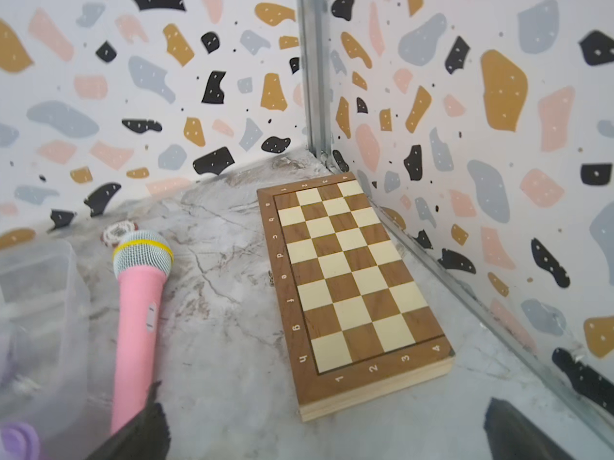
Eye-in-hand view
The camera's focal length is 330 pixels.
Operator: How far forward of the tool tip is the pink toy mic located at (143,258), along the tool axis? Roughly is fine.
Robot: 19 centimeters from the fingertips.
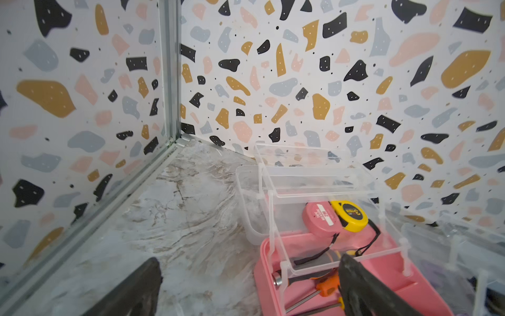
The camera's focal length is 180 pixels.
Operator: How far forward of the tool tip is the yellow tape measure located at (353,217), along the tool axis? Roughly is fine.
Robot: 17 centimeters from the fingertips.
